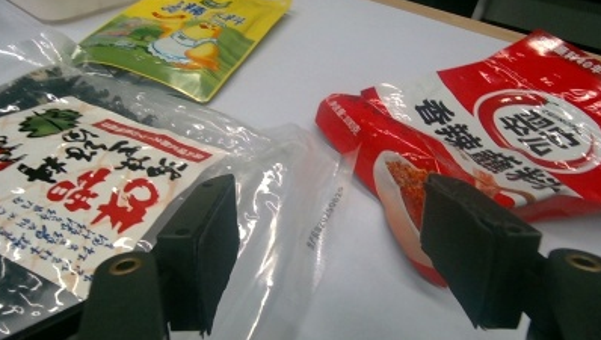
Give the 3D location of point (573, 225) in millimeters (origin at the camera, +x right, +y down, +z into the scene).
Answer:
(161, 33, 192)

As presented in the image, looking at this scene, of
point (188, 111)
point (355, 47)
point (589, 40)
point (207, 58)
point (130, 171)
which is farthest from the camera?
point (589, 40)

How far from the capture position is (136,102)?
9.39 inches

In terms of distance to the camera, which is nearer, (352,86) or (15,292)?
(15,292)

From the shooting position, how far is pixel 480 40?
359 millimetres

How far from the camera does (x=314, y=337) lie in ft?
0.473

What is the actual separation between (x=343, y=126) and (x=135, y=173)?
126 mm

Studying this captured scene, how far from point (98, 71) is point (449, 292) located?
0.958ft

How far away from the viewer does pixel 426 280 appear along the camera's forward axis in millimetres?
165

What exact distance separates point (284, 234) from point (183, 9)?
0.286m

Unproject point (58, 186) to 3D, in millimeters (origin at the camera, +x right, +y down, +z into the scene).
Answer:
(-116, 8, 156)

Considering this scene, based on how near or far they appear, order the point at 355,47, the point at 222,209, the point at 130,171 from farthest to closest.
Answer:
1. the point at 355,47
2. the point at 130,171
3. the point at 222,209

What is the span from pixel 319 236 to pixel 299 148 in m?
0.070

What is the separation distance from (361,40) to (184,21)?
0.578 feet

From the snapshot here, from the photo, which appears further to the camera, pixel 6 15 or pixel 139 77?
pixel 6 15

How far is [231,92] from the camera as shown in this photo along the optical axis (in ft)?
0.883

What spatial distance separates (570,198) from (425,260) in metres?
0.100

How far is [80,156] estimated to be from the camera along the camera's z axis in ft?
0.564

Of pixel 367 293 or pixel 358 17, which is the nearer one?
pixel 367 293

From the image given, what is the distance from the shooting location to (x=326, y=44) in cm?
33.4

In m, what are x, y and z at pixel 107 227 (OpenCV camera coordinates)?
(-0.085, 0.025, 0.144)

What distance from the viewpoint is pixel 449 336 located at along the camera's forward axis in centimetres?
14.7

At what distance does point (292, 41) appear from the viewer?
336mm
